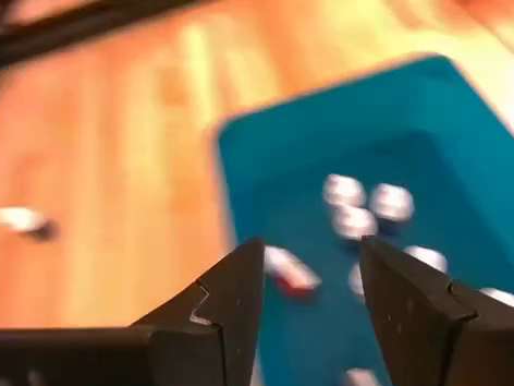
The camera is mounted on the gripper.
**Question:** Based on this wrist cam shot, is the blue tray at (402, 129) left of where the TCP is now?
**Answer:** nope

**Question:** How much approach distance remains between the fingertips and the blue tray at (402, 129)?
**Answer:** Looks like 0.211m.

